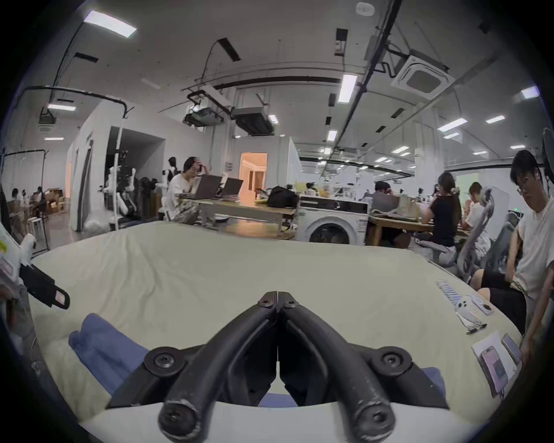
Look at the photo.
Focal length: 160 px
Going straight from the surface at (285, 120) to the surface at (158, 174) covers 610cm.
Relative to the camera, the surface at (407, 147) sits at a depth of 500cm.
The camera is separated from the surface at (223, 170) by 584cm.
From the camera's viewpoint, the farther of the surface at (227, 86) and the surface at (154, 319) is the surface at (227, 86).
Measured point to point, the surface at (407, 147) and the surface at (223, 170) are 766cm apart.
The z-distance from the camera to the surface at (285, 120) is 703cm.
